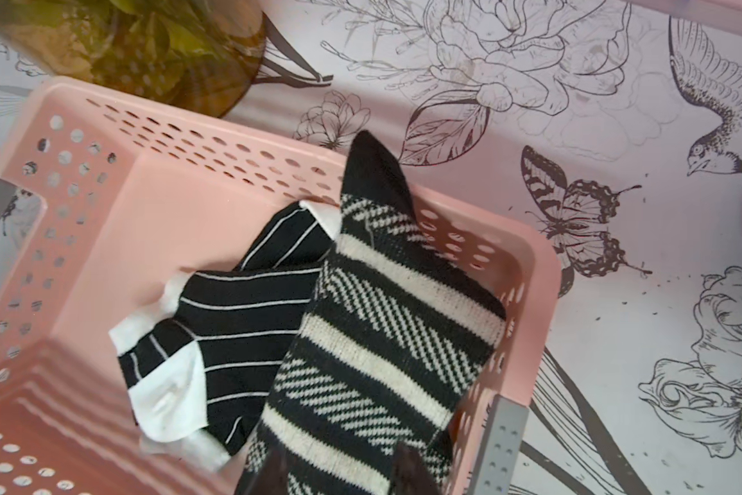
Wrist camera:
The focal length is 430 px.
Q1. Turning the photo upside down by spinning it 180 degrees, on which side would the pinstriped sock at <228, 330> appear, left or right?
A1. right

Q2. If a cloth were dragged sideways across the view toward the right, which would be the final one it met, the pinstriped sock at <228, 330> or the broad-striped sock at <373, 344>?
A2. the broad-striped sock

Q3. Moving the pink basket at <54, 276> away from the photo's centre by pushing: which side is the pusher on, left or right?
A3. right

